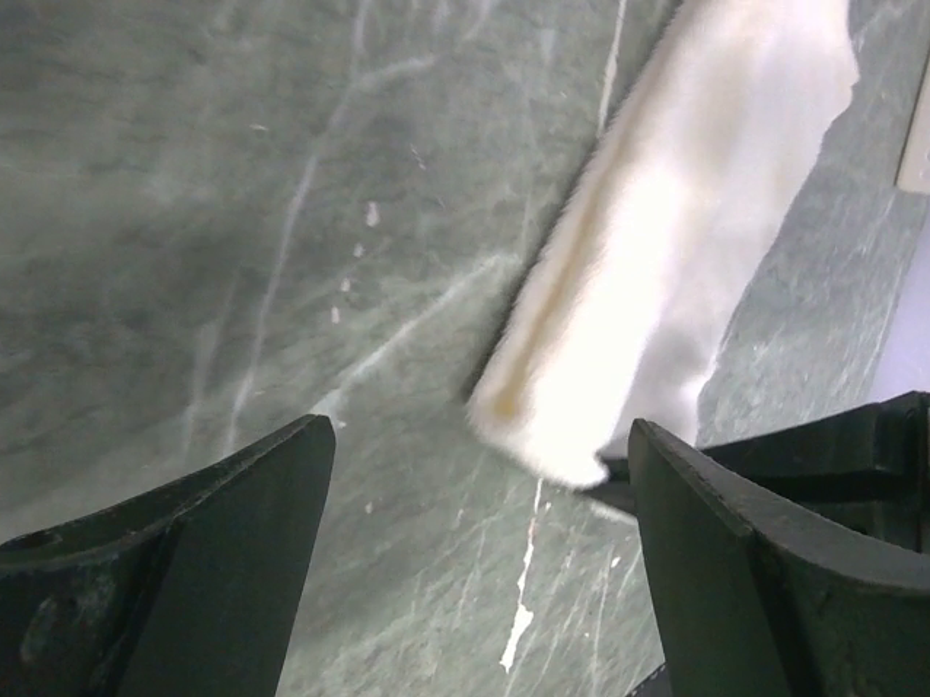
range to the white towel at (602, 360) from gripper tips:
11.7 centimeters
